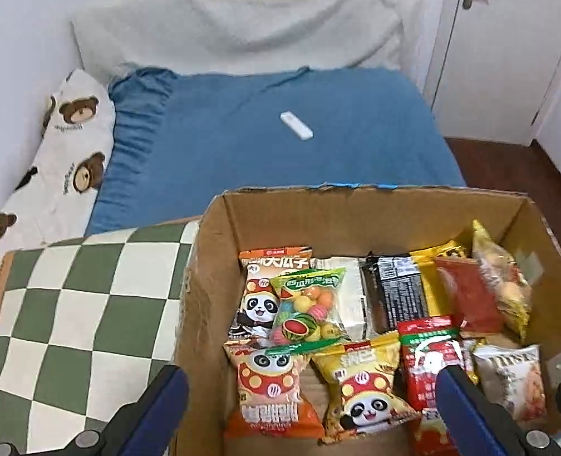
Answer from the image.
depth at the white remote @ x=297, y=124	115.2 cm
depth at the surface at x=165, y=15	120.1 cm
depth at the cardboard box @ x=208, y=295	29.2 cm
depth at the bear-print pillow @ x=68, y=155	100.1 cm
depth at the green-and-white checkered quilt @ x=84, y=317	35.1 cm
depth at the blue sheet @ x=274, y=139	110.7 cm
